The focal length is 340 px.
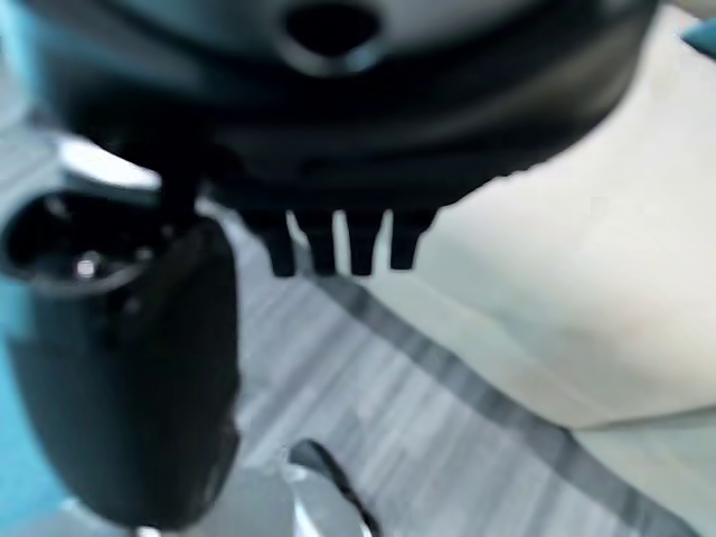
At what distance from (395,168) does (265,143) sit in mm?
23

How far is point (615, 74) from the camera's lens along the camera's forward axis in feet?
0.163

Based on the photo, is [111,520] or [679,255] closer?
[111,520]

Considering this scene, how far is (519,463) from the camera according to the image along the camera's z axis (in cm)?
54.5

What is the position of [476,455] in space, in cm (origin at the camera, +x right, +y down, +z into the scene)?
(19.3, 28.4, 54.6)

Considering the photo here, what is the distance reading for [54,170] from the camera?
0.762 m

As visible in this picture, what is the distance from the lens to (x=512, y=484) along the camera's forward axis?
532 mm

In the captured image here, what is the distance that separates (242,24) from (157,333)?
5.0 cm

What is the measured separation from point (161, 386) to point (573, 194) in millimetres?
352

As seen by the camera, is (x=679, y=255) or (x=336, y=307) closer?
(x=679, y=255)

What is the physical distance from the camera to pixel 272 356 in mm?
598

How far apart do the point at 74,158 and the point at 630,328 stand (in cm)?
37.5

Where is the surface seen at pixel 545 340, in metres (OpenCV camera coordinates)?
(0.203, 0.065, 0.364)

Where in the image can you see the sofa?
(558, 280)

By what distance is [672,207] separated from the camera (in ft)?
1.001

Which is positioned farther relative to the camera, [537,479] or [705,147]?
[537,479]

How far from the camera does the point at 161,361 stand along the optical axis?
6.3cm

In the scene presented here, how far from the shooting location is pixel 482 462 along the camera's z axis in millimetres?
543
